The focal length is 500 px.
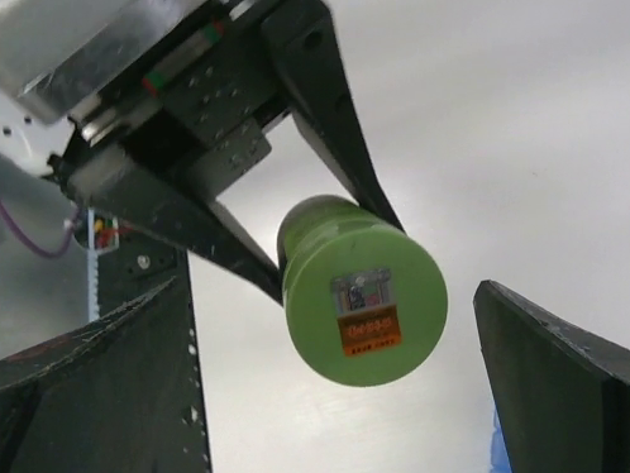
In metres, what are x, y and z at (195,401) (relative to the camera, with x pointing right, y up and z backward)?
(-0.121, -0.168, -0.515)

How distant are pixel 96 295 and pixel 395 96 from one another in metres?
0.41

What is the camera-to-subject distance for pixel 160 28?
10.8cm

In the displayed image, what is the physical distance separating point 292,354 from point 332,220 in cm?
35.0

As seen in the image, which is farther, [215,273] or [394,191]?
[215,273]

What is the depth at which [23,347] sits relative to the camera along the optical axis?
603mm

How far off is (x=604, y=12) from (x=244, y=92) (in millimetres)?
500

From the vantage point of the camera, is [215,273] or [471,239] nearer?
[471,239]

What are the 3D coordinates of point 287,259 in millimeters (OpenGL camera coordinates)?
(-9, -8, -177)

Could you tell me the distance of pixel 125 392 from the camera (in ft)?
0.34

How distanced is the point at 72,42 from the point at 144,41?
14 millimetres

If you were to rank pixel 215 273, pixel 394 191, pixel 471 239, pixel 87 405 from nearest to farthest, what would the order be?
pixel 87 405
pixel 471 239
pixel 394 191
pixel 215 273

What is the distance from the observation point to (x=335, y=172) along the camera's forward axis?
221 millimetres

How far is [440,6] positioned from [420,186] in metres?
0.23

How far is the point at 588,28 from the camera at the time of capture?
1.654 feet

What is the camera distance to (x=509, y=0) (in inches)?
21.51

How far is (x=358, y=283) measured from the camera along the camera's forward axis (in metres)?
0.14

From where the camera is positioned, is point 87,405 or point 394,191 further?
point 394,191

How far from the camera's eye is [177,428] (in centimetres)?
51.1

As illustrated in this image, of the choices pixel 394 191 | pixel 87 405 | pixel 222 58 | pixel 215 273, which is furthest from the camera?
pixel 215 273

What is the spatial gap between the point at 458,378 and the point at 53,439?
41.0 centimetres

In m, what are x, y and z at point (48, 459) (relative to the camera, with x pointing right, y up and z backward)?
(-0.041, -0.034, -0.079)

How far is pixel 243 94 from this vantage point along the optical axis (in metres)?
0.18
